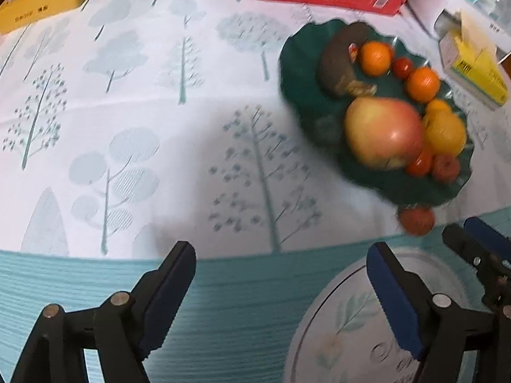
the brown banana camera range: 21.9 cm
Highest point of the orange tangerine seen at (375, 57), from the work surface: 4.2 cm
